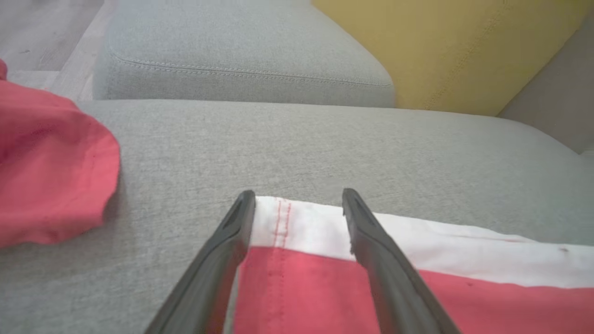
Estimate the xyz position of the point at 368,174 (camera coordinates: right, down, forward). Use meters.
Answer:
(0.054, -0.002, 0.172)

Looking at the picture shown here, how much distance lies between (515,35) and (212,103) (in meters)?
0.551

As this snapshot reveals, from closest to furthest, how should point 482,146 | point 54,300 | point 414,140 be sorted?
point 54,300 → point 414,140 → point 482,146

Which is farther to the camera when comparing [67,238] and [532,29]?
[532,29]

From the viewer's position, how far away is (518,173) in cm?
23.7

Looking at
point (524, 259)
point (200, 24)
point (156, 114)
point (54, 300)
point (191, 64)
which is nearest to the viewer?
point (54, 300)

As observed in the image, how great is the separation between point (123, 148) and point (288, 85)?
0.936ft

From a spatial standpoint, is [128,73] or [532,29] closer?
[128,73]

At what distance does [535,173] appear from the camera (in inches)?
9.95

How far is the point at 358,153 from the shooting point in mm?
189

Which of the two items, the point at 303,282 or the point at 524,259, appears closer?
the point at 303,282

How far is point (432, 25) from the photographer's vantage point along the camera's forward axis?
17.79 inches

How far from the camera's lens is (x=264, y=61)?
358 millimetres

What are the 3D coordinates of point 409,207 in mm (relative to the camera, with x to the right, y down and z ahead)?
(78, 21, 156)

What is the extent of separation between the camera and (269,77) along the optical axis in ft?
1.168

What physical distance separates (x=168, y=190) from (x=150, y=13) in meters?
0.392

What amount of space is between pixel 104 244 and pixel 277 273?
0.077 metres

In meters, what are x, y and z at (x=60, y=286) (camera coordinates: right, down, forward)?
(-0.092, 0.043, 0.082)

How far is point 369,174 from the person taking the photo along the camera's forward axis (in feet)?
0.564

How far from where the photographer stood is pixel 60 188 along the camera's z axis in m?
0.096

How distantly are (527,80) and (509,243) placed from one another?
2.118 feet

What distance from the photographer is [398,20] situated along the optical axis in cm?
52.2

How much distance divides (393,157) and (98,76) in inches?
15.56
